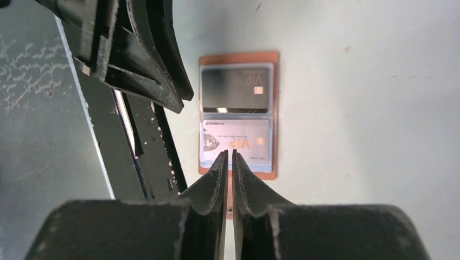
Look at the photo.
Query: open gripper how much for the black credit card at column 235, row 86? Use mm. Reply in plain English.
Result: The black credit card at column 235, row 86 is roughly 55 mm across.
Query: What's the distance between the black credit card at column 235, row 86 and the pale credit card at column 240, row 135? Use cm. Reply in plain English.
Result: The black credit card at column 235, row 86 and the pale credit card at column 240, row 135 are 6.1 cm apart.
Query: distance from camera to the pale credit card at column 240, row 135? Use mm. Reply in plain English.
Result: Along the camera's viewing axis, the pale credit card at column 240, row 135 is 298 mm out.
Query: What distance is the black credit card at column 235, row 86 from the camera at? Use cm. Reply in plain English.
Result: Seen from the camera, the black credit card at column 235, row 86 lies at a depth of 29.4 cm.
